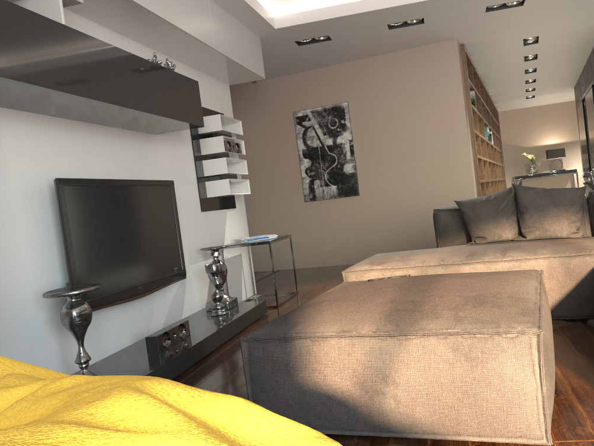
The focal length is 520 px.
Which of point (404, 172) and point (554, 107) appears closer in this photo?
point (404, 172)

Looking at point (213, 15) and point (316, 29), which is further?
point (316, 29)

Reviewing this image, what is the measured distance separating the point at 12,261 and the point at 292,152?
453 centimetres

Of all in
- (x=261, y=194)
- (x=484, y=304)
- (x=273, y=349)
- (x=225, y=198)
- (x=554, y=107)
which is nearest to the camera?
(x=484, y=304)

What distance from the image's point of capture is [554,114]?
38.9 feet

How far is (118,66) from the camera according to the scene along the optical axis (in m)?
2.84

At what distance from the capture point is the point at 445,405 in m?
1.58

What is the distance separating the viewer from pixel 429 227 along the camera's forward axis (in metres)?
6.07

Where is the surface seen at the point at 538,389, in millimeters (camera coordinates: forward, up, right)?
(1486, -500, 722)

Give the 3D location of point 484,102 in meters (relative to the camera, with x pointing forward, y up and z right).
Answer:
(8.51, 2.06, 3.19)

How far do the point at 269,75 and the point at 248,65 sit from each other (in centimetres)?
192

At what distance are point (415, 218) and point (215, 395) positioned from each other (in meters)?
5.90

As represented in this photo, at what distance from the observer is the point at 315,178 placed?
21.7 feet

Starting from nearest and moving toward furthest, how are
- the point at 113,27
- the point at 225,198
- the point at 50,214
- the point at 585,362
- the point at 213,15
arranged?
1. the point at 585,362
2. the point at 50,214
3. the point at 113,27
4. the point at 213,15
5. the point at 225,198

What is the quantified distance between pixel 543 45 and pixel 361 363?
6.23m

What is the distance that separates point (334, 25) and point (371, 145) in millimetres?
1731

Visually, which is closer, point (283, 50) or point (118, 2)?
point (118, 2)

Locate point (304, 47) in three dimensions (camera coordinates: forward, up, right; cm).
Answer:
(557, 188, 8)

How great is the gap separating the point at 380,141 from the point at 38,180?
425 centimetres

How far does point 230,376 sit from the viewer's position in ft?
8.97

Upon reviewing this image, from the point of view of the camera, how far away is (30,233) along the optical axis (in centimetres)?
268

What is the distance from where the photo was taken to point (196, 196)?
433 cm

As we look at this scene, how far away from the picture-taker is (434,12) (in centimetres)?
483
